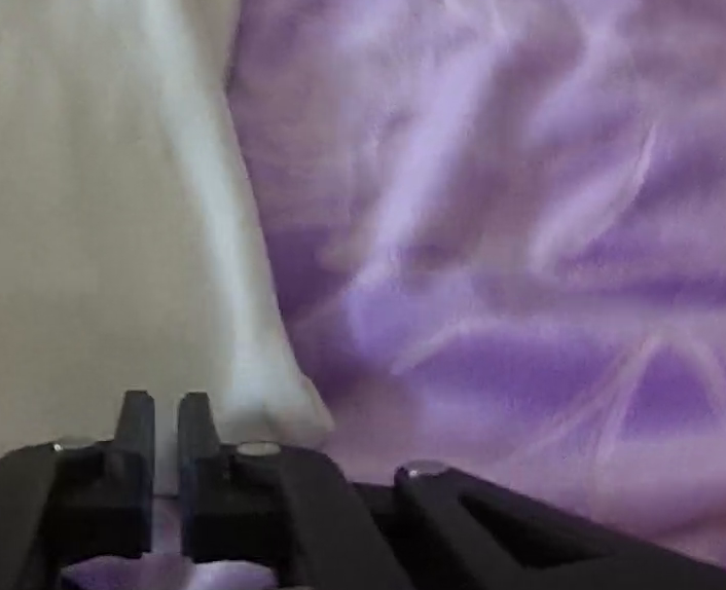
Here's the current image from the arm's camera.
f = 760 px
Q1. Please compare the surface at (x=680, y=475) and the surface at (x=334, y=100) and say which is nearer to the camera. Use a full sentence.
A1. When the surface at (x=680, y=475) and the surface at (x=334, y=100) are compared by distance to the camera, the closer is the surface at (x=680, y=475).

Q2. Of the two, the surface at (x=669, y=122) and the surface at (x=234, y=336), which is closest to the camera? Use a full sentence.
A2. When the surface at (x=669, y=122) and the surface at (x=234, y=336) are compared by distance to the camera, the closer is the surface at (x=234, y=336).

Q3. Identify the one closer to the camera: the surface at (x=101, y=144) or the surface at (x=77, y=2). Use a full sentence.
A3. For the surface at (x=101, y=144) versus the surface at (x=77, y=2), closer to the camera is the surface at (x=101, y=144).

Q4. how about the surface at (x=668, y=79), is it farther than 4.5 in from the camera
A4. Yes.

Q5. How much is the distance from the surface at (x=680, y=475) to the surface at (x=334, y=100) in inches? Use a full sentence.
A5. The segment joining the surface at (x=680, y=475) and the surface at (x=334, y=100) has a length of 5.6 in.

